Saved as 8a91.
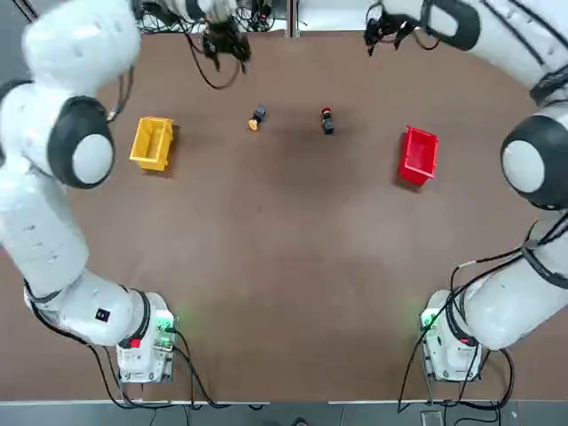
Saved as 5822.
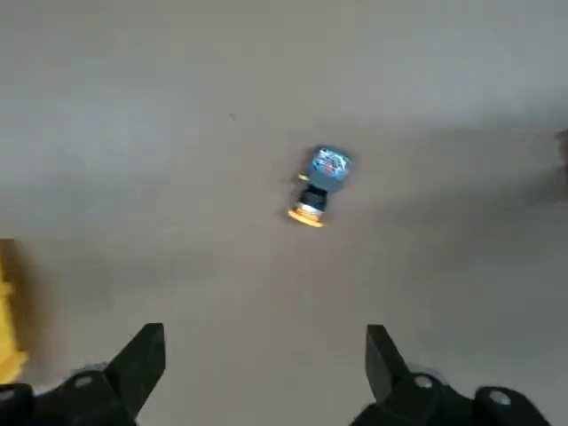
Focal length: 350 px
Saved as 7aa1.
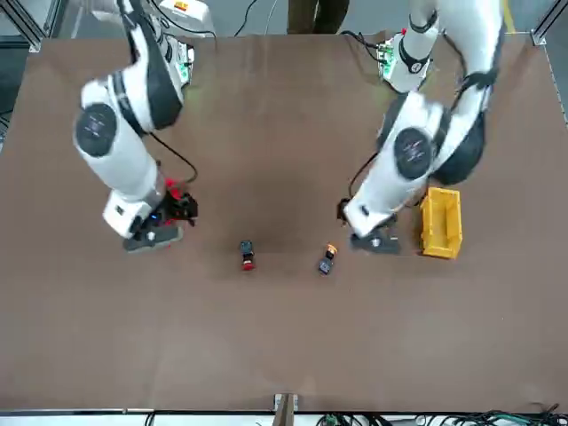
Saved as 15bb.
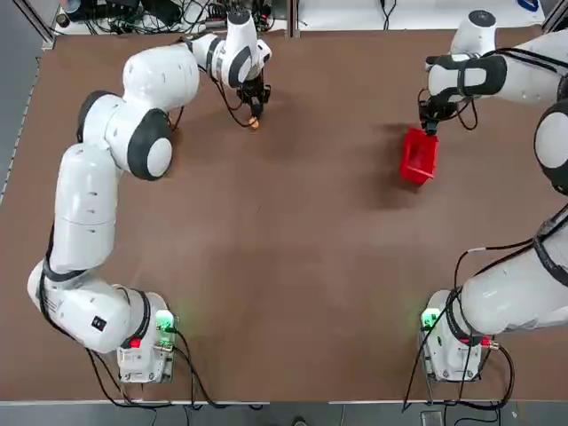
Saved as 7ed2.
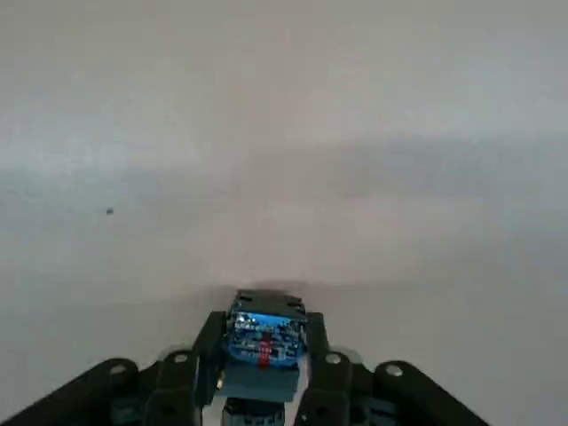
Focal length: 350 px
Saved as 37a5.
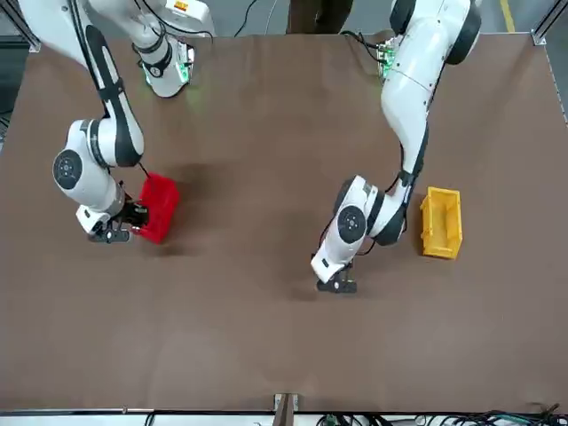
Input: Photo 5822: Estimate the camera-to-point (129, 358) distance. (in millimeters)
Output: 111 mm
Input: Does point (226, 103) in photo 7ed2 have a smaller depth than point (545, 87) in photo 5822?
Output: yes
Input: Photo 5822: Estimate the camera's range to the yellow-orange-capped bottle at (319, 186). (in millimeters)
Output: 341 mm
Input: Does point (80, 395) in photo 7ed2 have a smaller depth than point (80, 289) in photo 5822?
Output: yes
